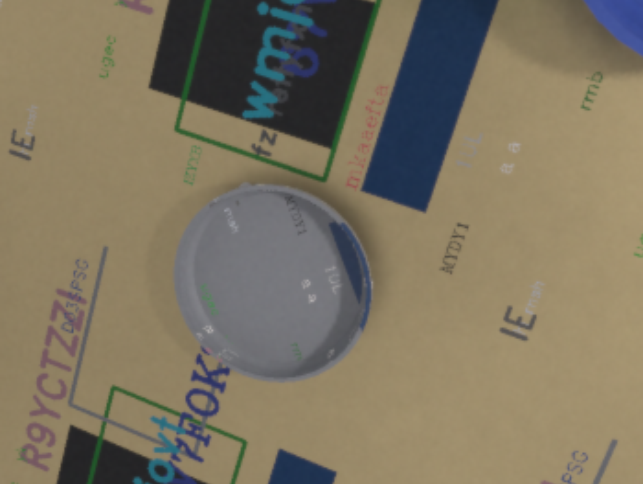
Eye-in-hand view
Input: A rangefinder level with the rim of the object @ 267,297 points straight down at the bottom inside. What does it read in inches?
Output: 0.3 inches
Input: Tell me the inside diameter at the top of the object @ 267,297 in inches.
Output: 2.5 inches
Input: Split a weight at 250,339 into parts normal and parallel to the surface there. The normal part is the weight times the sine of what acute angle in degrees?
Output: 90°
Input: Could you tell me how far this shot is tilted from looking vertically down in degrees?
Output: 19°
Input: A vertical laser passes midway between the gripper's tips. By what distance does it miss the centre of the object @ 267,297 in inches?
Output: 1.4 inches
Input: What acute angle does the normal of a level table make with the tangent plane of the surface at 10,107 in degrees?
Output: 90°
